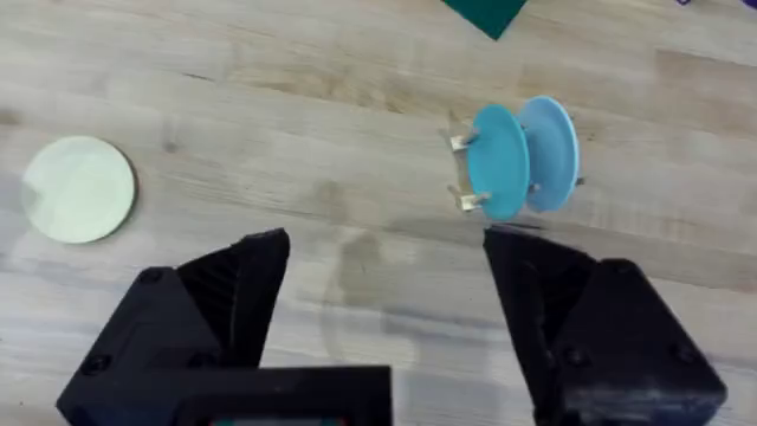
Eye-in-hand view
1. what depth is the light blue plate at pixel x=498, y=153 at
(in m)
0.427
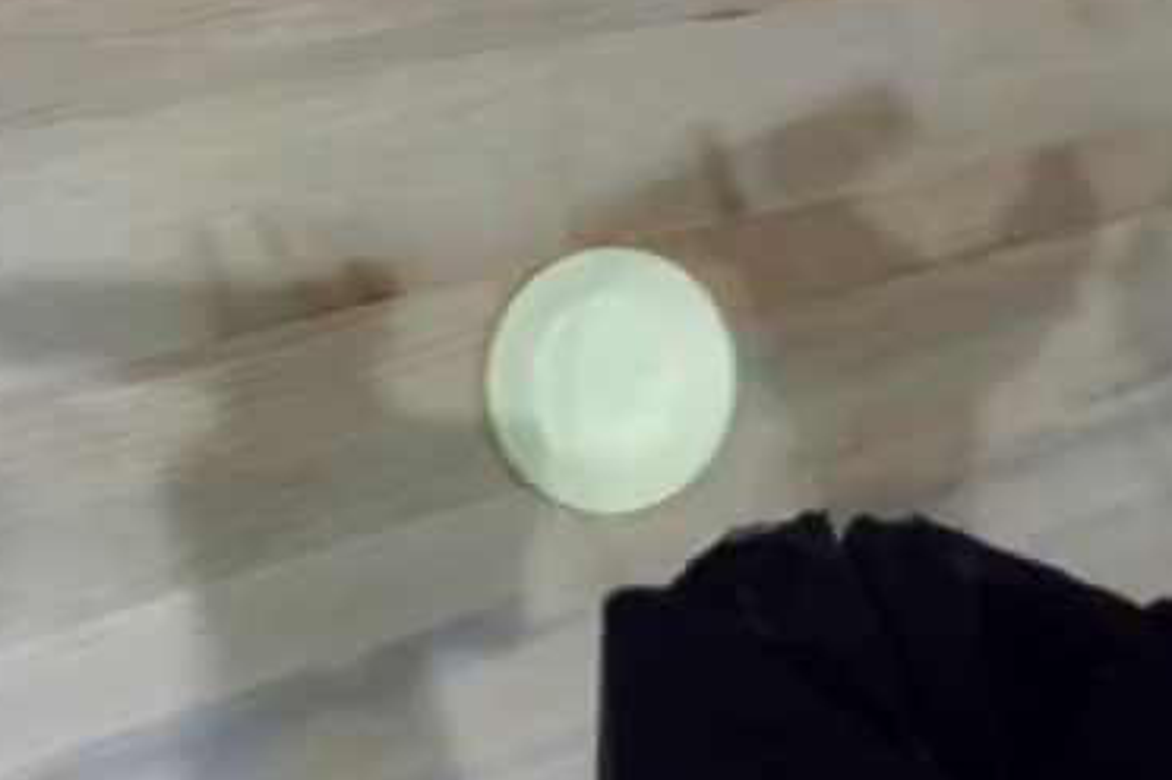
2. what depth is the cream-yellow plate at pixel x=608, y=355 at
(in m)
0.507
